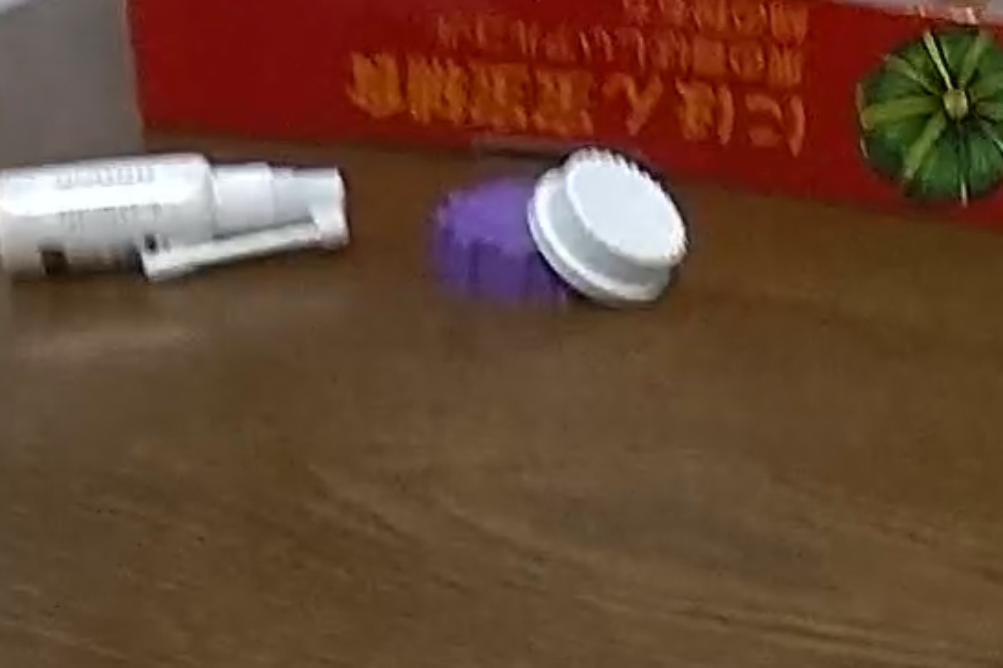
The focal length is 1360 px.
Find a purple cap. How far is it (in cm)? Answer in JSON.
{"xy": [485, 255], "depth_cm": 35.4}
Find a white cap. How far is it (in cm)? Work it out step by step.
Pixel: (606, 229)
Opposite edges: (551, 172), (665, 286)
Apparent size = √((665 - 551)² + (286 - 172)²) = 161 px
Real size ≈ 4.1 cm
Depth = focal length × real size / apparent size = 1360 × 4.1 / 161 = 34.6 cm
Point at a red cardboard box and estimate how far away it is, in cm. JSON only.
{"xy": [332, 6], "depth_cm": 43.4}
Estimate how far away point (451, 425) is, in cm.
30.0
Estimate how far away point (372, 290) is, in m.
0.358
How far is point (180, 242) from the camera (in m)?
0.360
